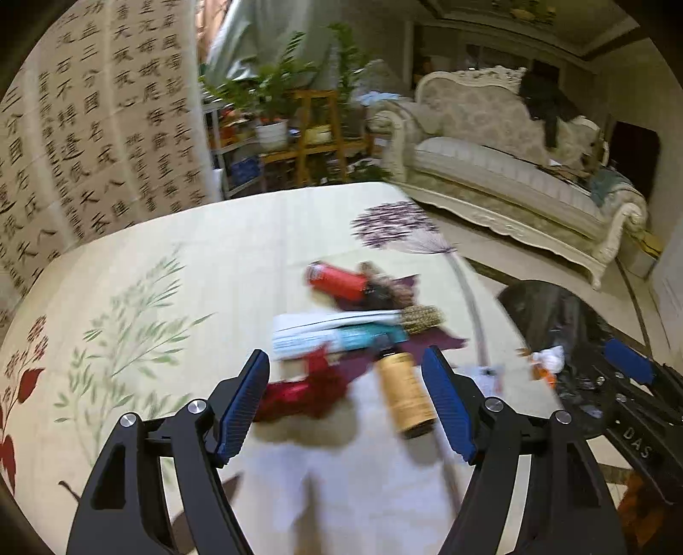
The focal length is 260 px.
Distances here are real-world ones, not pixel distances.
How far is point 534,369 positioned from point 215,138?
1362 millimetres

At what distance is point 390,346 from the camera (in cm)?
16.7

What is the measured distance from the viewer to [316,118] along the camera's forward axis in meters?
1.07

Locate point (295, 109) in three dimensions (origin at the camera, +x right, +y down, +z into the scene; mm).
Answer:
(-243, -871, 1059)

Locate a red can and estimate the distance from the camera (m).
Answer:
(337,280), 0.211 m

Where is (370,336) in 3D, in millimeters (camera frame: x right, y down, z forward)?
(19, 35, 186)

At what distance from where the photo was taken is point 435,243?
0.28m

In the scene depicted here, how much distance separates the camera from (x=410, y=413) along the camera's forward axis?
12.9cm

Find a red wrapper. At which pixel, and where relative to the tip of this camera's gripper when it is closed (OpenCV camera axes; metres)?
(307,389), offset (-0.020, 0.021, 0.004)

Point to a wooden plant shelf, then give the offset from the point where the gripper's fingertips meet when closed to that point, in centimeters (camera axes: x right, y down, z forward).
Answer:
(320, 149), offset (-11.2, -67.7, 96.8)

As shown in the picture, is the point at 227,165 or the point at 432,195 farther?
the point at 432,195

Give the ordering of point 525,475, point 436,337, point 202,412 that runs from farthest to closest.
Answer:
point 436,337
point 525,475
point 202,412

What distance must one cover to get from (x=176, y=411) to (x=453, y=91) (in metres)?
2.30

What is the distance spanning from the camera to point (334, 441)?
5.40 inches

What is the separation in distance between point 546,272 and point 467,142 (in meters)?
0.95

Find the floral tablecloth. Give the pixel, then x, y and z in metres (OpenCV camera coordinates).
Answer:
[170, 278], at (-0.191, -0.010, 0.244)

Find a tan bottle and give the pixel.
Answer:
(405, 395)

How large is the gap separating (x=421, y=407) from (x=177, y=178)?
1050mm

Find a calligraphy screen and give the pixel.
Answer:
(98, 141)

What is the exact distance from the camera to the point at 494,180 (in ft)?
3.86

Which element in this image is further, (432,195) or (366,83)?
(366,83)

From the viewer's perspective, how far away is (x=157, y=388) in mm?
152

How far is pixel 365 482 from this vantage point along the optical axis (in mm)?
118
